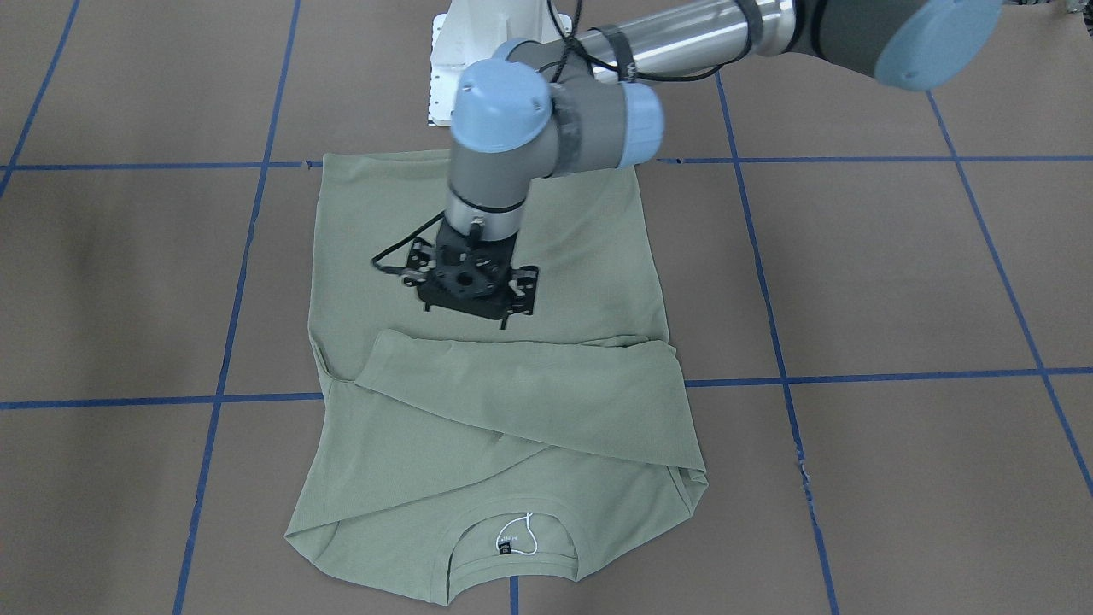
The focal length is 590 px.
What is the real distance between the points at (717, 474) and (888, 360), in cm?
33.0
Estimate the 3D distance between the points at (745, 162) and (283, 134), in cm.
79.5
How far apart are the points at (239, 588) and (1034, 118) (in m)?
1.515
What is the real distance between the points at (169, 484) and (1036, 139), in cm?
151.0
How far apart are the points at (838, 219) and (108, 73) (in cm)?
128.8
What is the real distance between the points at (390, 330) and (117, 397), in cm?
37.9
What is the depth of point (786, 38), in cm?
70.0
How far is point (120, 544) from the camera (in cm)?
73.2
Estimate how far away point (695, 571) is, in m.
0.749
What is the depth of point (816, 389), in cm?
85.3
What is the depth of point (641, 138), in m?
0.531
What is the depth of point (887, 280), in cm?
93.4
